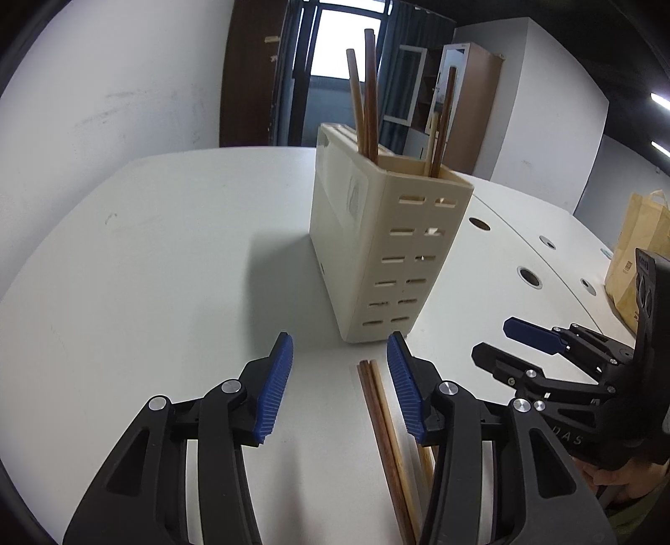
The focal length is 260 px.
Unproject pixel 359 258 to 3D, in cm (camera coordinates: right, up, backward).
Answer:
(1.4, 1.3, -17.7)

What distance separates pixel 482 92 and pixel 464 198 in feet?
7.75

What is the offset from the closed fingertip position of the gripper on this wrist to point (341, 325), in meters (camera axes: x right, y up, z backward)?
(0.002, -0.009, -0.106)

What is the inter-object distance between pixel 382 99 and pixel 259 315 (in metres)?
3.03

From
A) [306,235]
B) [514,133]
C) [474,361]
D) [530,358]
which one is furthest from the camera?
[514,133]

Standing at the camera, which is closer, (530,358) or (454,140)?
(530,358)

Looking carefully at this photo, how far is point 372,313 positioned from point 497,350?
10.6cm

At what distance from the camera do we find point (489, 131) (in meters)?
1.74

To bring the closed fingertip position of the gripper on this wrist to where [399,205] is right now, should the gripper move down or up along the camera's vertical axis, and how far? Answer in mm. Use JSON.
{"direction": "up", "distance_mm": 78}

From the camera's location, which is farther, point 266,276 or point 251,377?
point 266,276

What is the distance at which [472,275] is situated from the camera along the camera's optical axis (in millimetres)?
360

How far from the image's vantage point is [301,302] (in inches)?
10.58

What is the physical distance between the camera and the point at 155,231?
1.054ft

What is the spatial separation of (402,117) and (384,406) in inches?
122.83

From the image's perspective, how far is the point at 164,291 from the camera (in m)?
0.24

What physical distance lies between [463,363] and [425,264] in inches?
5.08

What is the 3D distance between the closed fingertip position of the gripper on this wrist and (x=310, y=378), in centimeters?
9.2

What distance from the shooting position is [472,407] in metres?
0.07

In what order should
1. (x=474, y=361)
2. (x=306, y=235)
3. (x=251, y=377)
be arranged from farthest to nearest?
1. (x=306, y=235)
2. (x=474, y=361)
3. (x=251, y=377)

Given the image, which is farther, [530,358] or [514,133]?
[514,133]

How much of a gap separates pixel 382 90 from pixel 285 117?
3.794 ft

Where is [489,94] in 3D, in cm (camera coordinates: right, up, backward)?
(131.2, 160.0, -153.2)

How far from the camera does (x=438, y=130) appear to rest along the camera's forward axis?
0.530 ft

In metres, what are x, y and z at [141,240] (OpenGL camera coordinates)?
(-0.296, 0.056, -0.299)

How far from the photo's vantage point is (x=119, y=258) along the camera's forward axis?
0.865 feet

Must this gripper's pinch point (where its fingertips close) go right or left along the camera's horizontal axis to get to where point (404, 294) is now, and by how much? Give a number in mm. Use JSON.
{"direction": "right", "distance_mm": 52}

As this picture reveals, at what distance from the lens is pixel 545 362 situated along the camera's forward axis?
24.6 centimetres
